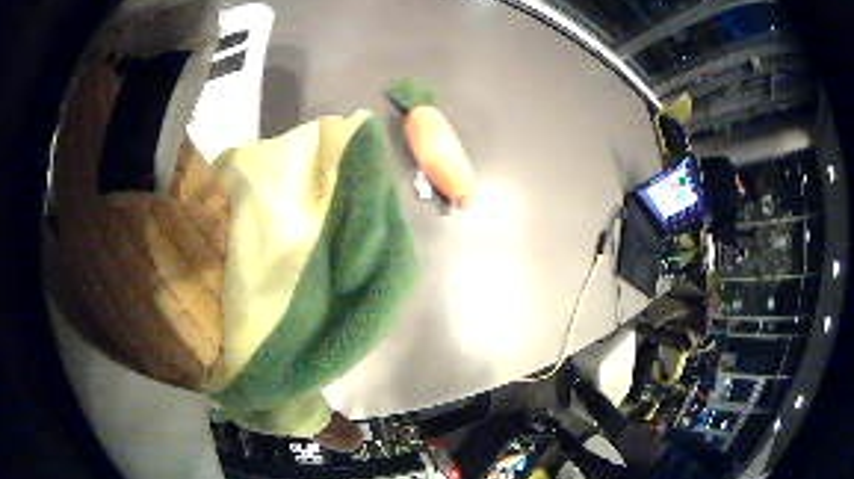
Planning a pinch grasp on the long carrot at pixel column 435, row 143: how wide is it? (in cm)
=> Somewhere near 6.3 cm.
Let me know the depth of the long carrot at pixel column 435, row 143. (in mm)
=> Around 275 mm.
